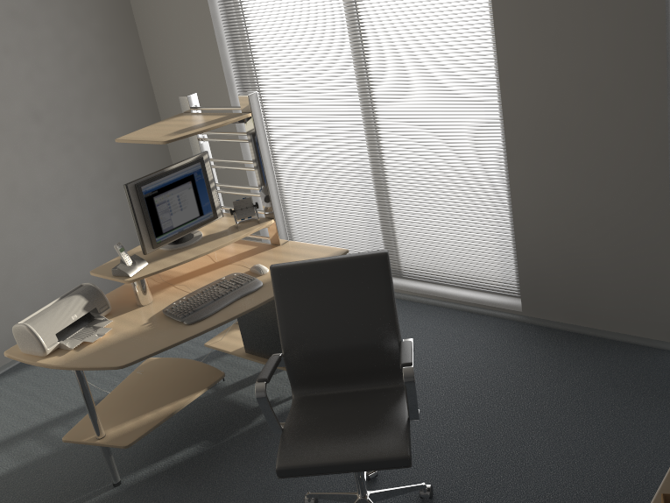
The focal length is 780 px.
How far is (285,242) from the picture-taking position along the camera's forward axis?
4.22 metres

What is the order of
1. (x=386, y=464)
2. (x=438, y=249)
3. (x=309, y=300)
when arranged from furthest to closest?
(x=438, y=249), (x=309, y=300), (x=386, y=464)

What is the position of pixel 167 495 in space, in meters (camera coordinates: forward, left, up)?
(3.59, 0.78, -1.13)

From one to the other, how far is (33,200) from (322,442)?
3098mm

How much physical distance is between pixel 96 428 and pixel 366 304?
57.1 inches

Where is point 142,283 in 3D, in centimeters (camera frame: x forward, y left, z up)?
(374, 94, -16)

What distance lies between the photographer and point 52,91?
16.5 ft

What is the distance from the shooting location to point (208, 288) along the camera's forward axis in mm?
3768

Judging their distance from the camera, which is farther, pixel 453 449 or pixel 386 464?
pixel 453 449

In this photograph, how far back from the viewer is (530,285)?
14.3ft

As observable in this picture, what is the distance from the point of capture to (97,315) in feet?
12.1

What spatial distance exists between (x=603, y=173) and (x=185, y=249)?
2.10 metres

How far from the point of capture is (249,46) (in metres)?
5.15

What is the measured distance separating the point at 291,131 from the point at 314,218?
0.62m

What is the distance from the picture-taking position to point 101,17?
527 centimetres

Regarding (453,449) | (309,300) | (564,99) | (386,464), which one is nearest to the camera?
(386,464)

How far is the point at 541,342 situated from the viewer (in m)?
4.25

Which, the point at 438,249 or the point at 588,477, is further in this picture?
the point at 438,249

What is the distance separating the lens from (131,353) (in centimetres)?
335

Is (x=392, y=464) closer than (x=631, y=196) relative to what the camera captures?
Yes

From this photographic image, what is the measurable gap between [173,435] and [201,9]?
9.00 feet

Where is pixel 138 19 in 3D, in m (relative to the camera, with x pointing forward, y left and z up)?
(5.46, 1.40, 1.66)

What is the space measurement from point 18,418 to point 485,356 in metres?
2.67
